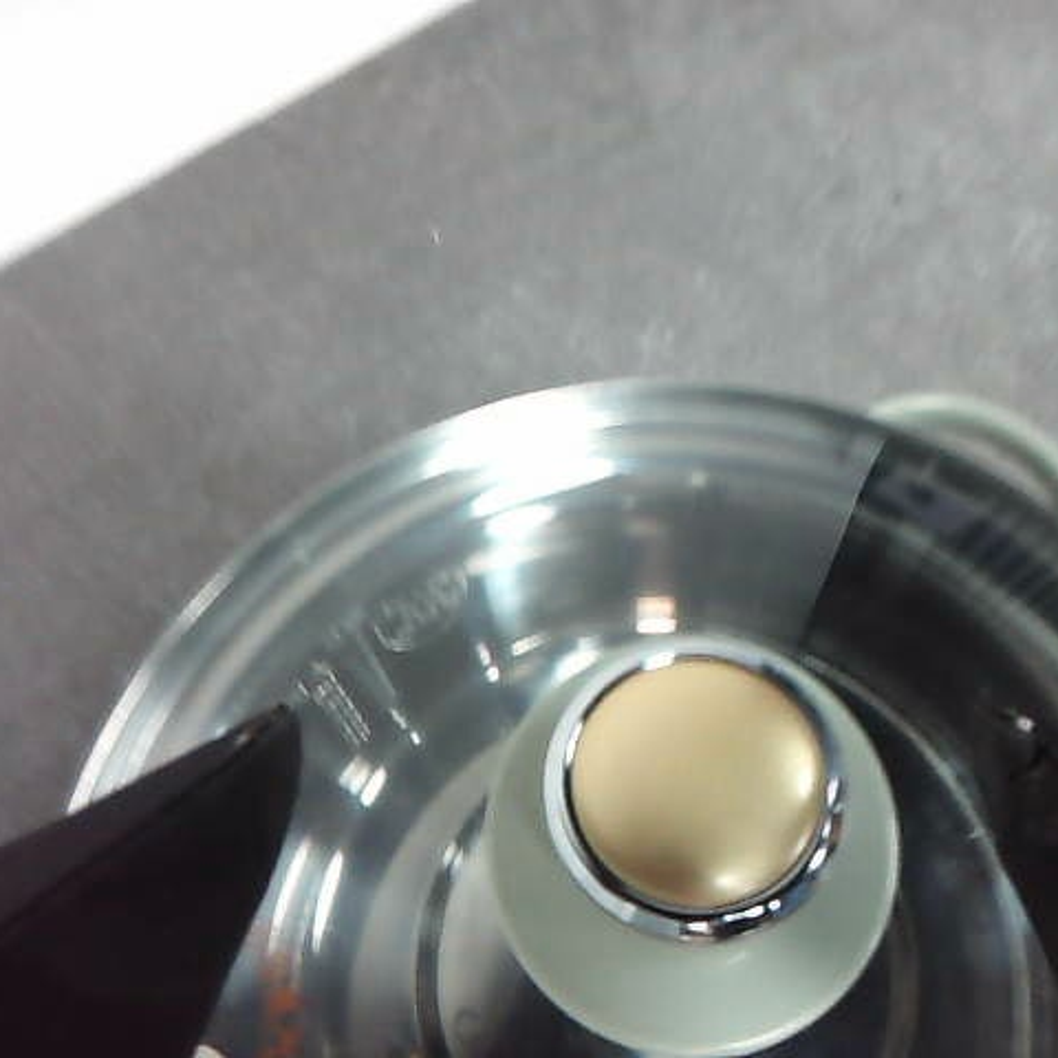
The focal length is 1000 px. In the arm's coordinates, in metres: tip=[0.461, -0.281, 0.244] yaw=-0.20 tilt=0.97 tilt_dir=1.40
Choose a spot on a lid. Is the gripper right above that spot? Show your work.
Lid: at (468, 578)
Where the gripper would land: (644, 795)
Error right in the picture ≈ -0.046 m
Error up in the picture ≈ 0.079 m
Picture right, in the arm's axes = (cos(yaw), sin(yaw)) = (cos(-0.20), sin(-0.20)) = (0.980, -0.199)
Picture up, in the arm's axes = (-sin(yaw), cos(yaw)) = (0.199, 0.980)
Move = error right × picture right + error up × picture up = -0.046 × (0.980, -0.199) + 0.079 × (0.199, 0.980) = (-0.029, 0.087) m
New position = tip + move = (0.461, -0.281) + (-0.029, 0.087) = (0.432, -0.194) m
Length of the move = √((-0.029)² + 0.087²) = 0.092 m
Lined up (within 0.02 m)? 0.092 ≥ 0.02, so no
